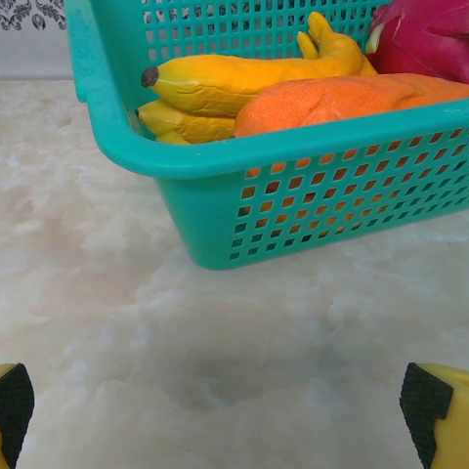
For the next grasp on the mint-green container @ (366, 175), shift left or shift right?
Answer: right
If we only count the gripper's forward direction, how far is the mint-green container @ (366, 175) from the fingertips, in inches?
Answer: 4.1 inches
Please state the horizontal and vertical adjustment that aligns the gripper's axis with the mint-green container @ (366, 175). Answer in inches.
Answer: right 2.7 inches / up 0.9 inches
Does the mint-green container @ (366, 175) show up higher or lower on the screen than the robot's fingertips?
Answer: higher
